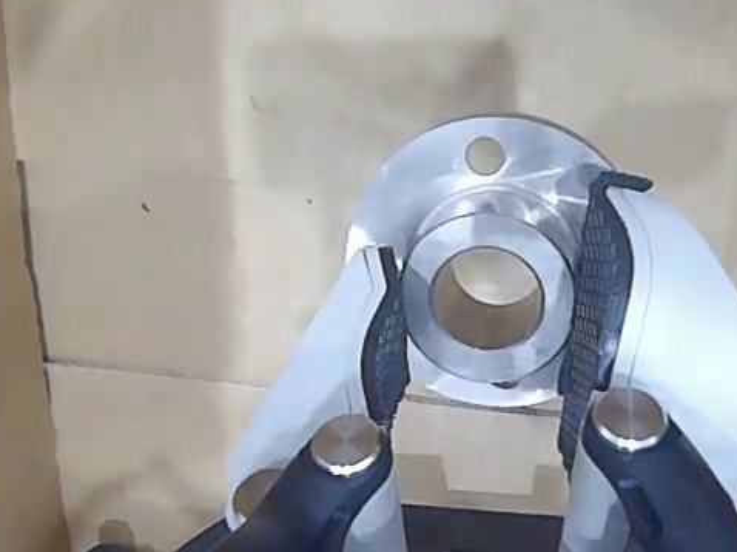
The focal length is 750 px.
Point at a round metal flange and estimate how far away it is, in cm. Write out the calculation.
Pixel: (481, 181)
Opposite edges: (435, 393), (497, 116)
Apparent size = sqrt((497 - 435)**2 + (393 - 116)**2) = 284 px
Actual size ~ 4.9 cm
Depth = focal length * actual size / apparent size = 750 * 4.9 / 284 = 12.9 cm
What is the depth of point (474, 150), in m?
0.12
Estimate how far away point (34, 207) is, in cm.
21.2
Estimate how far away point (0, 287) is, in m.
0.21
